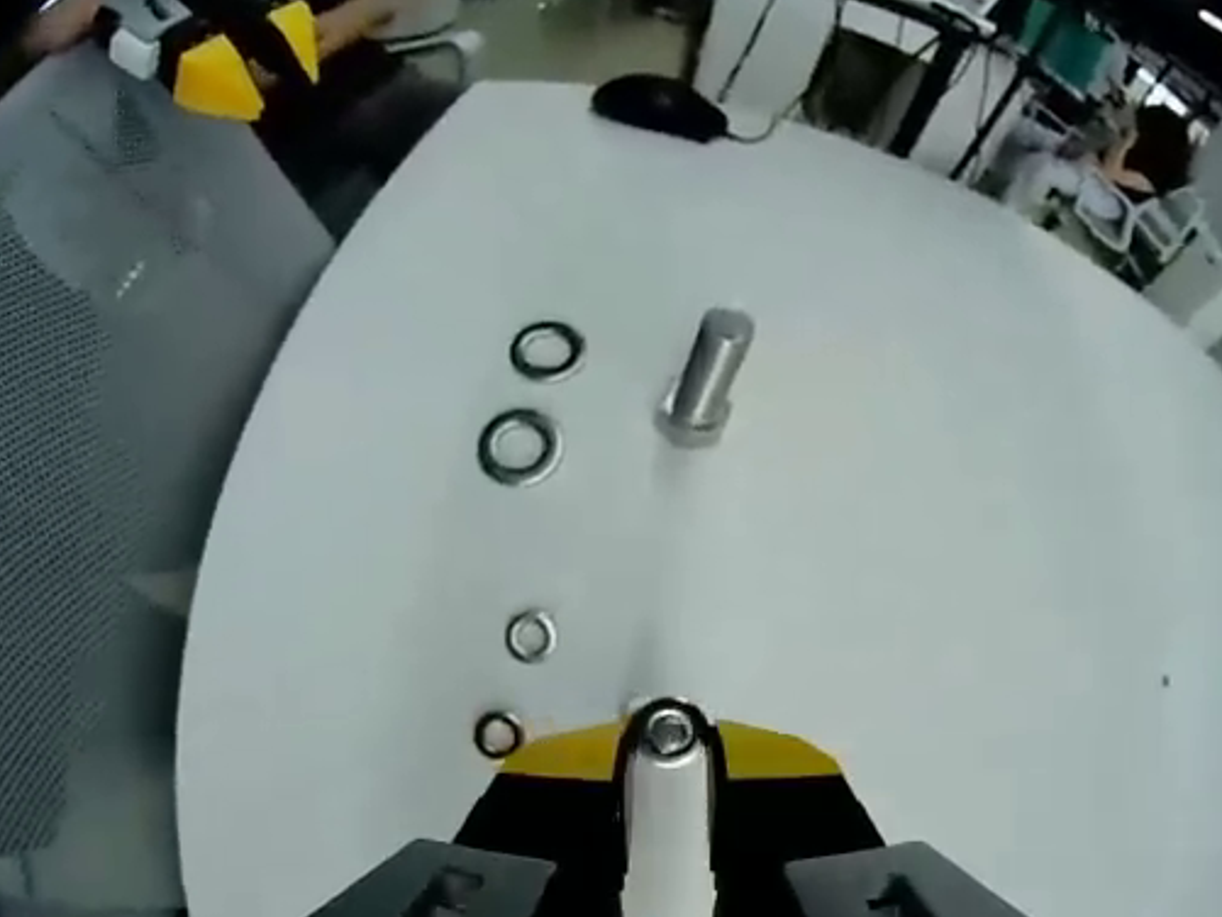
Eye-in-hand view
**Question:** Grasp planning: width of the small steel washer @ x=537, y=330, in cm?
**Answer:** 3.5

**Question:** what depth is the black mouse @ x=640, y=98 at
Answer in cm.
**Answer:** 31.0

**Question:** Give me the range from the camera to the small steel washer @ x=537, y=330. Answer in cm.
**Answer:** 23.6

